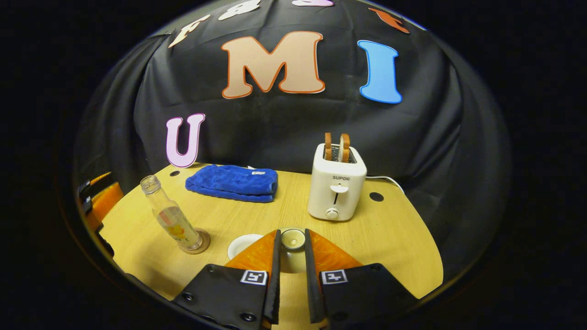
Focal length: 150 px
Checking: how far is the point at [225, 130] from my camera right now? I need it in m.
The depth is 0.553 metres.
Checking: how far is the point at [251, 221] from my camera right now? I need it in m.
The depth is 0.345 metres.
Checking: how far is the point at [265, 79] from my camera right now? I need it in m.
The depth is 0.411 metres.
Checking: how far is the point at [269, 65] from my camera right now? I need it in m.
The depth is 0.377 metres.
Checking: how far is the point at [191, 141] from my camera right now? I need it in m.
The depth is 0.544 metres.
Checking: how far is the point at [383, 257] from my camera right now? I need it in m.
The depth is 0.224 metres.
